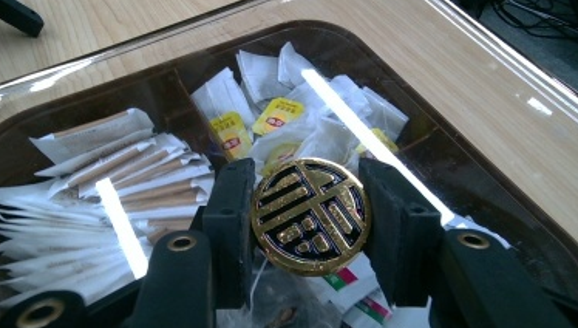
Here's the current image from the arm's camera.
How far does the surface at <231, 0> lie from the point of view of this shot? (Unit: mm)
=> 360 mm
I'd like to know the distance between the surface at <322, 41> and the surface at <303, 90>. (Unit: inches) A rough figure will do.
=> 2 in
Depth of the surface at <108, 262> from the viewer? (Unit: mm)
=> 158 mm
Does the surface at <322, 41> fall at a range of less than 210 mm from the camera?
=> No
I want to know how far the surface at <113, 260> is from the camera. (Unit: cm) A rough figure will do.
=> 16 cm
